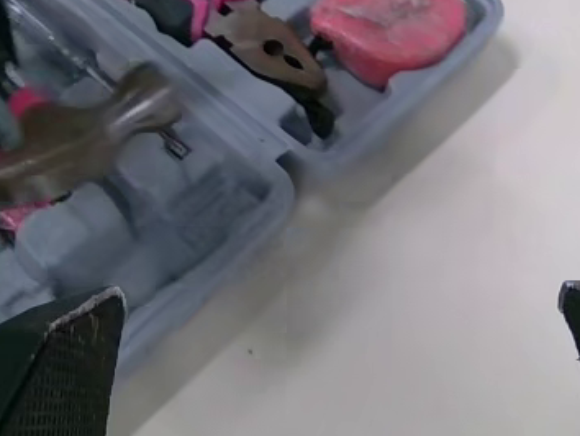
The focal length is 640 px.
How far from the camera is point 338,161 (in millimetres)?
239

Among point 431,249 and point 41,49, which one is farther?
point 41,49

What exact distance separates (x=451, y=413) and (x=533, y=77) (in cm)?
15.5

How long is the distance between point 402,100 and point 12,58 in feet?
0.463

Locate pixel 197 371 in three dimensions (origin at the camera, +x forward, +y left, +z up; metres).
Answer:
(0.216, 0.032, -0.052)

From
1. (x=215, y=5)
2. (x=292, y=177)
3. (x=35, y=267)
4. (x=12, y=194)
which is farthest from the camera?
(x=215, y=5)

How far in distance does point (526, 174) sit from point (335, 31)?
0.318 feet

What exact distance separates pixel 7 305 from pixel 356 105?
152mm

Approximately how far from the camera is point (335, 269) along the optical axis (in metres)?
0.236

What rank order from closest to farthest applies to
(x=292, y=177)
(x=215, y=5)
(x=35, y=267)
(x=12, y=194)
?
1. (x=12, y=194)
2. (x=35, y=267)
3. (x=292, y=177)
4. (x=215, y=5)

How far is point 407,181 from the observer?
25.5 cm

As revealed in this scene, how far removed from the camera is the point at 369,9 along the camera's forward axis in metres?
0.272

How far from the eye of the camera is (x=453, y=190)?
25.3 cm

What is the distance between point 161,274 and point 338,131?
0.088 metres

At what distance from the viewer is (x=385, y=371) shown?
218 mm

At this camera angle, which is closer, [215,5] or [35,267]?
[35,267]

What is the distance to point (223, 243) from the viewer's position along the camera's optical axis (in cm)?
22.4

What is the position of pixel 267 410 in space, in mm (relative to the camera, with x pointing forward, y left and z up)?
(211, 7, -64)

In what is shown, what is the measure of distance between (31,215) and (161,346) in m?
0.066

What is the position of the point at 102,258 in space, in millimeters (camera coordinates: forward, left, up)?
(225, 66, -14)

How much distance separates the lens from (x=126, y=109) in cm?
19.1

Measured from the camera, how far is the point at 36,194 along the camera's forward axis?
181mm

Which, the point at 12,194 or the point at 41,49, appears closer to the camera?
the point at 12,194
